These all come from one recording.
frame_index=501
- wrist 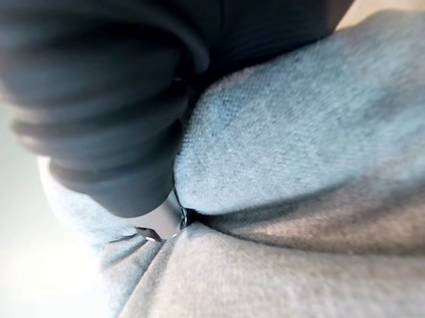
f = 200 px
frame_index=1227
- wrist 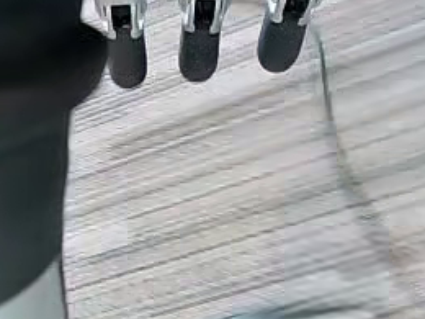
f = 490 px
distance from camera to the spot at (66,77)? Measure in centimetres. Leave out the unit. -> 6
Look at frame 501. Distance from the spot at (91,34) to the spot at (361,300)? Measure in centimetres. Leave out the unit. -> 9
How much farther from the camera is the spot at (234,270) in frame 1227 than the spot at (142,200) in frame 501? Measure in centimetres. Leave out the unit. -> 51
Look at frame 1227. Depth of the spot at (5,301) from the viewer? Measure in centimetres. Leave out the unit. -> 6
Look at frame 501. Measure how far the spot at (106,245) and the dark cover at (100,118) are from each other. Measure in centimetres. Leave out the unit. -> 10
